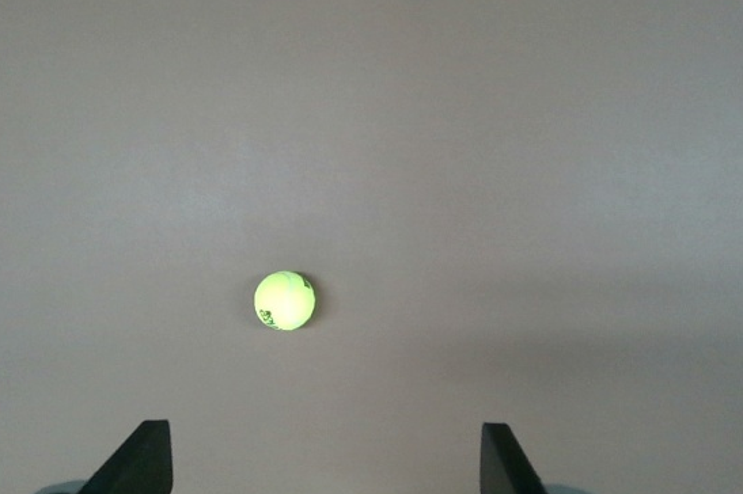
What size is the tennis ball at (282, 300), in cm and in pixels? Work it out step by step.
Actual span: about 6.7 cm
Opposite edges: (254, 300), (314, 300)
Span in the image = 314 - 254 = 60 px
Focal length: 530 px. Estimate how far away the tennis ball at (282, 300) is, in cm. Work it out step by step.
Distance = focal length * actual span / span in the image = 530 * 6.7 / 60 = 59.2 cm
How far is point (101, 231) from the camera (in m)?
0.649
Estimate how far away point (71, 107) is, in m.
0.643
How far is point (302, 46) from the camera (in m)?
0.625
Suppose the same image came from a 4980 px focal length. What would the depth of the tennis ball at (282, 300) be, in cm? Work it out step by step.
Distance = focal length * actual span / span in the image = 4980 * 6.7 / 60 = 556.1 cm
